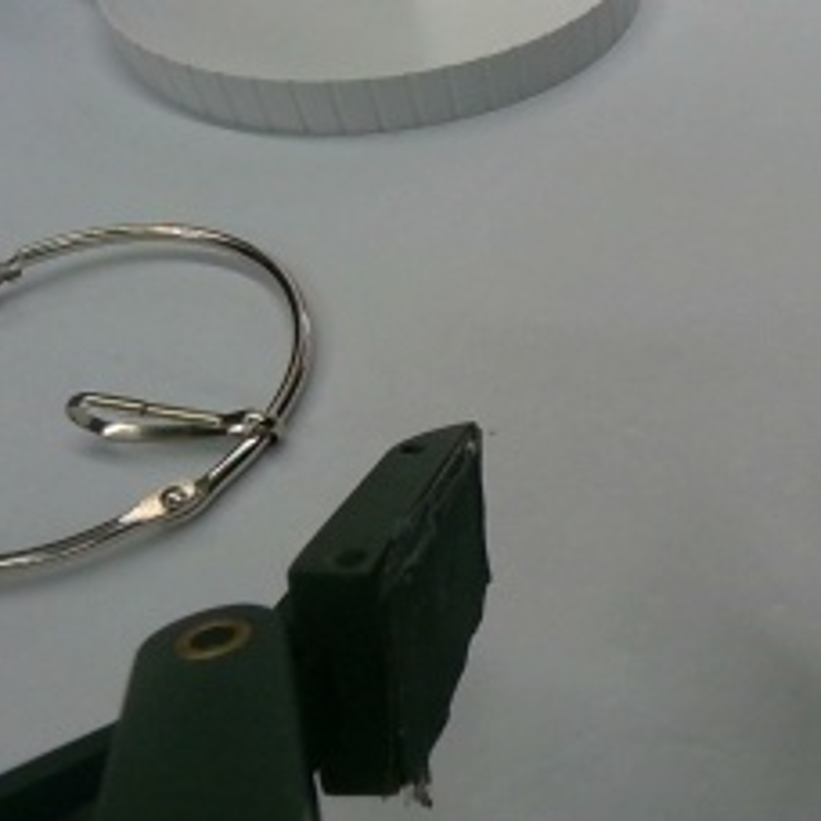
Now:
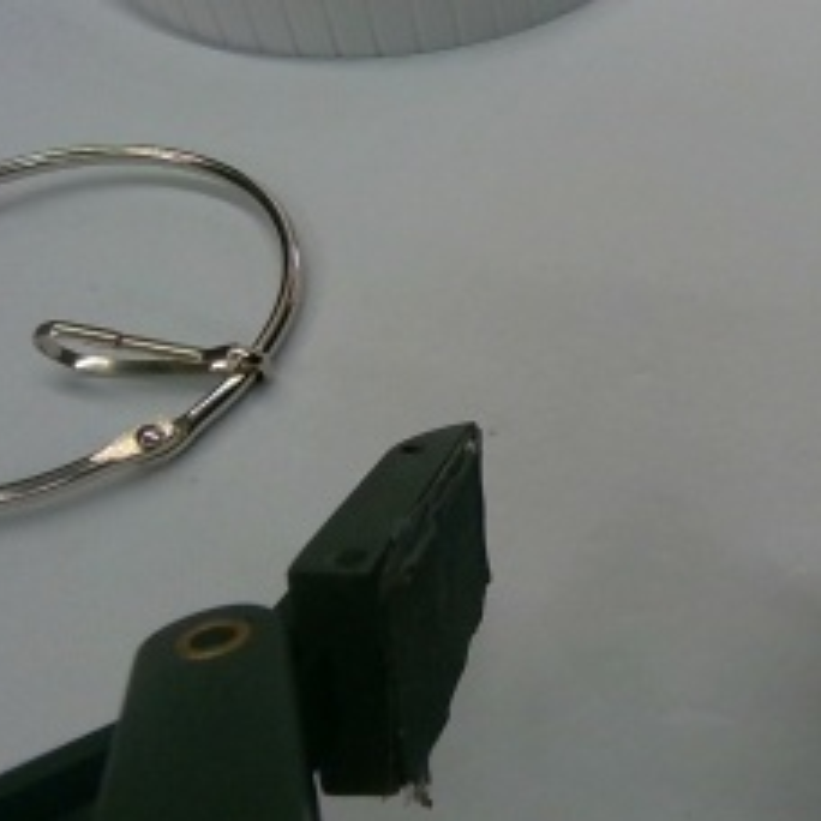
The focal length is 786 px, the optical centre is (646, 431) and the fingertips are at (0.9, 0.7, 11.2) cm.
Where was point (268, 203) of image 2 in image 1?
[279, 274]
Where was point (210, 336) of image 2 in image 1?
[228, 402]
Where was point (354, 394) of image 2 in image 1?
[362, 452]
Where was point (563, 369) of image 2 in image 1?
[557, 420]
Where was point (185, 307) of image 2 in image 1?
[204, 376]
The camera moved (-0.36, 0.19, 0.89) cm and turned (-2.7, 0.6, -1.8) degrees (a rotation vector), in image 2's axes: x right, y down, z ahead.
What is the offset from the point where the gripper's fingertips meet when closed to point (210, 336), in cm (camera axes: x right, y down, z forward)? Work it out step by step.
In image 1: (228, 402)
Lens distortion: small
Corrected for the turn = (228, 402) rotated by (2.7, -0.6, 1.8) degrees = (218, 351)
Parallax in y = 351 - 336 = 15 px
Pixels from centre = 351 - 431 = -80 px
Depth = (focal length × move down - pixels from centre × move ahead) / parallax = (786 × 0.19 - (-80) × 0.89) / 15 = (149.34 - (-71.2)) / 15 = 220.54 / 15 = 14.7 cm
Right of the camera = (x - centre x) × depth / focal length = (210 - 646) × 14.7 / 786 = -8.2 cm
Down from the camera = (y - centre y) × depth / focal length = (336 - 431) × 14.7 / 786 = -1.8 cm
Offset = (right, down, depth) - fingertips = (-8.2, -1.8, 14.7) - (0.9, 0.7, 11.2) = (-9.1, -2.5, 3.5) cm
If I closed now, would that point be between the fingertips? no
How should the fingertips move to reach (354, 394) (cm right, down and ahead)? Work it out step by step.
In image 1: (362, 452)
Lens distortion: small, but the point shifts too little to triangulate reliably
Depth by eye ≈ 14.3 cm
Right of the camera = (x - centre x) × depth / focal length = (354 - 646) × 14.3 / 786 = -5.3 cm
Down from the camera = (y - centre y) × depth / focal length = (394 - 431) × 14.3 / 786 = -0.7 cm
Offset = (right, down, depth) - fingertips = (-5.3, -0.7, 14.3) - (0.9, 0.7, 11.2) = (-6.2, -1.4, 3.1) cm
If I closed now, would that point be between the fingertips? no
